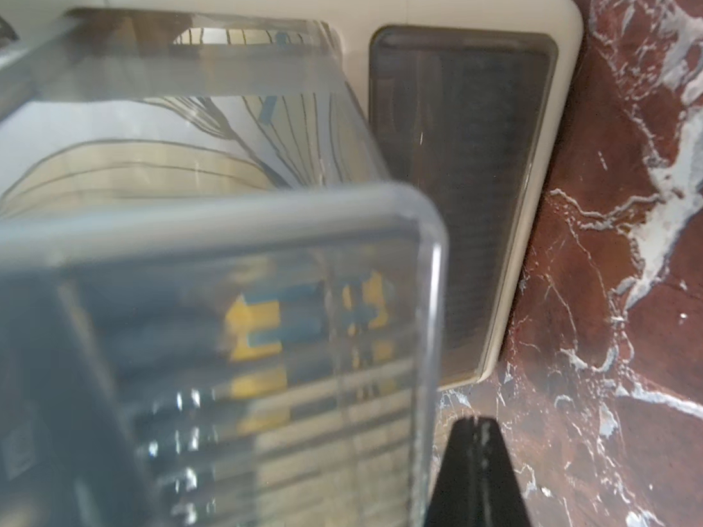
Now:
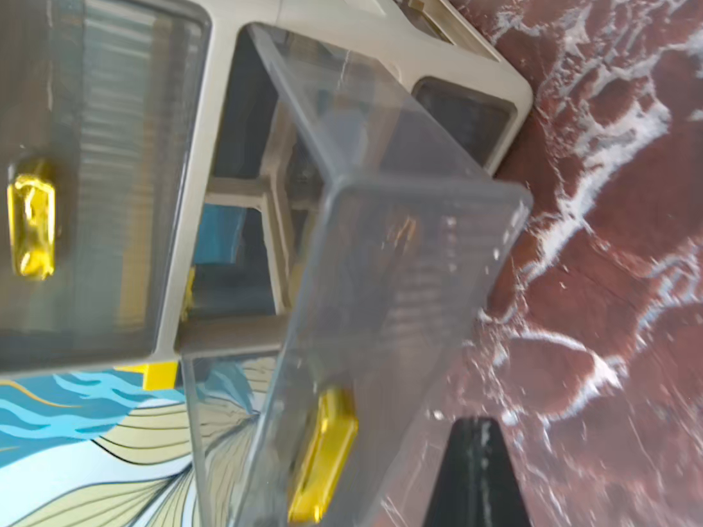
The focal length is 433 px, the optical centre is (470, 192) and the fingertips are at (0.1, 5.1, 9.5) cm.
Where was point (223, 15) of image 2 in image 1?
[23, 9]
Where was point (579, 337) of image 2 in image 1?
out of view
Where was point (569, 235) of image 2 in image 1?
[679, 227]
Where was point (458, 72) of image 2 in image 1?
[440, 7]
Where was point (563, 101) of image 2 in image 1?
[630, 5]
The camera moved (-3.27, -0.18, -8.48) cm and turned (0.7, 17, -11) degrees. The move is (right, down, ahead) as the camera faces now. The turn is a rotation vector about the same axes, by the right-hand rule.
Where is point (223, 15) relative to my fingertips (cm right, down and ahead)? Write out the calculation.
In image 1: (23, 9)
Lens distortion: small
Corrected for the turn = (23, 9) rotated by (-0.7, -17, 11) degrees = (-288, -210)
Parallax in x = -288 - 223 = -511 px
Pixels from centre = -288 - 470 = -758 px
Depth = (focal length * move right - pixels from centre * move ahead) / parallax = (433 * (-3.27) - (-758) * (-8.48)) / (-511) = (-1415.91 - 6427.84) / (-511) = -7843.75 / (-511) = 15.3 cm
Right of the camera ~ -8.7 cm
Down from the camera ~ -5.9 cm
Offset = (right, down, depth) - fingertips = (-8.7, -5.9, 15.3) - (0.1, 5.1, 9.5) = (-8.8, -11.0, 5.8) cm
Would closing now pinch that exact spot? no
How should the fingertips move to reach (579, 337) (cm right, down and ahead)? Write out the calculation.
In image 1: out of view, so can't triangulate
Depth ~ 21.5 cm
Right of the camera ~ 5.4 cm
Down from the camera ~ 6.7 cm
Offset = (right, down, depth) - fingertips = (5.4, 6.7, 21.5) - (0.1, 5.1, 9.5) = (5.3, 1.6, 12.0) cm
Would closing now pinch that exact spot? no
